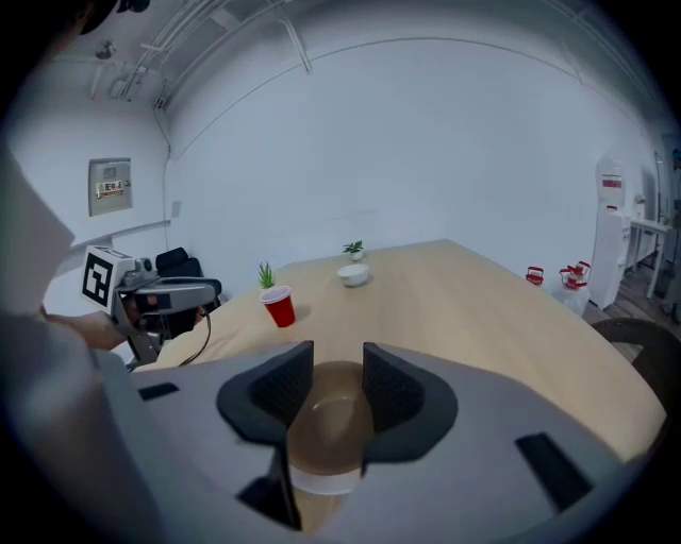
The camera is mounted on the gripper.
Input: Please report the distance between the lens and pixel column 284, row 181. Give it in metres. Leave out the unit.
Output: 0.941
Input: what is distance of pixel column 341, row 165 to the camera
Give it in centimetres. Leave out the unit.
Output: 83.7
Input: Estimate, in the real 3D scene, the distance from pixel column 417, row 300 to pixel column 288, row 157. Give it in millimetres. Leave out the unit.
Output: 1069
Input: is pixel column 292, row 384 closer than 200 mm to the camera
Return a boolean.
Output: True
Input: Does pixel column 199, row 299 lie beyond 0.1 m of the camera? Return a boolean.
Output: True
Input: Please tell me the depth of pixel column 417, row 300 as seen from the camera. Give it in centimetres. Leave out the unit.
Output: 34.6
